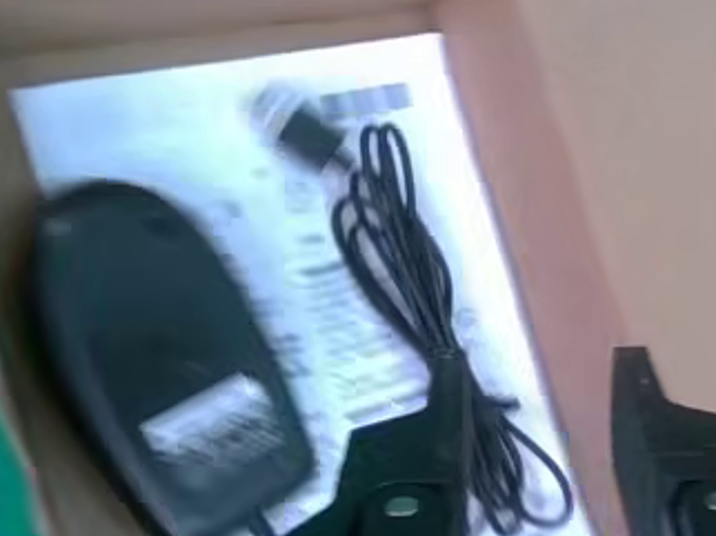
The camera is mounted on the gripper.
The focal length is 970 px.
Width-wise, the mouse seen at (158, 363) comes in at 6 cm.
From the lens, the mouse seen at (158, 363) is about 27 cm away.
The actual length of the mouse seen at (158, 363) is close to 11 cm.
